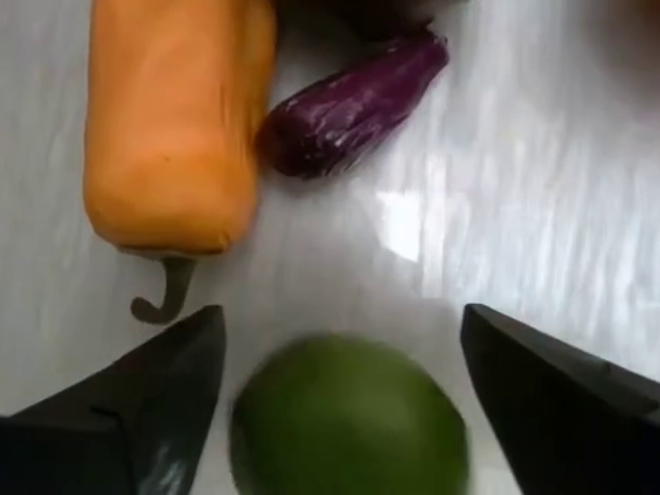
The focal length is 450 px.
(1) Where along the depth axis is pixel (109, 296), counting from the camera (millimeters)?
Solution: around 128 mm
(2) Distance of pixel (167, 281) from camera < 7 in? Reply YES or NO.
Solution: YES
